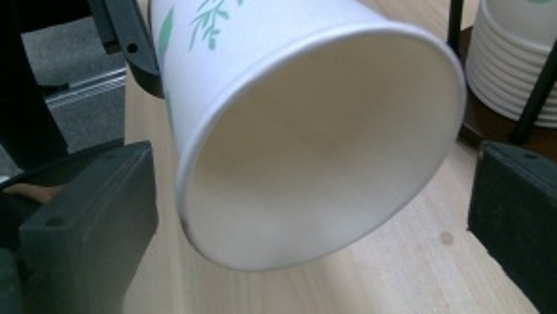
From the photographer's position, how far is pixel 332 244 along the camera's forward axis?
11.0cm

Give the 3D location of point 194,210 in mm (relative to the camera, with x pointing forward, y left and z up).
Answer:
(83, 17, -11)

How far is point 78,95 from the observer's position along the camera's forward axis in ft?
4.337

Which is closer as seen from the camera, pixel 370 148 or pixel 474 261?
pixel 370 148

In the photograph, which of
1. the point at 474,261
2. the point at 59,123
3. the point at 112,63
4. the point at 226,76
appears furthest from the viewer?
the point at 112,63

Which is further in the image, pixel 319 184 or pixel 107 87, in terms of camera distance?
pixel 107 87

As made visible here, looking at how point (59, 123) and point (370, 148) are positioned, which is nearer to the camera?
point (370, 148)

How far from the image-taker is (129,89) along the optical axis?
0.931ft

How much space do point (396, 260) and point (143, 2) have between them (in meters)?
0.301

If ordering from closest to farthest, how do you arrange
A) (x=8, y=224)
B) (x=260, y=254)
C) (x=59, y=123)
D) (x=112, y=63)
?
(x=260, y=254), (x=8, y=224), (x=59, y=123), (x=112, y=63)

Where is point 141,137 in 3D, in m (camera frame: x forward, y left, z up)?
(0.254, 0.085, 0.012)

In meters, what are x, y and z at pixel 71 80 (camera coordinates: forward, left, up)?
(1.370, 0.701, 0.260)

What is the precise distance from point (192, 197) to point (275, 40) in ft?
0.113

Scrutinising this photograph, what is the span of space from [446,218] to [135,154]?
0.507ft

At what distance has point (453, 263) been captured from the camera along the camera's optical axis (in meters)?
0.178

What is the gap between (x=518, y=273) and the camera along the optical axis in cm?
8.1

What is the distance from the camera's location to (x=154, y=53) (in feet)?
0.384

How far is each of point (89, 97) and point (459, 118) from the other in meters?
1.387

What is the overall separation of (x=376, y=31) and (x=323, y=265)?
0.139 metres

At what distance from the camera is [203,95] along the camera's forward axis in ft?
0.229

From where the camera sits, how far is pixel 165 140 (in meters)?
0.248

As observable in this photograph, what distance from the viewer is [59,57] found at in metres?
1.462

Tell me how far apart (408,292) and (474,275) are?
29 mm
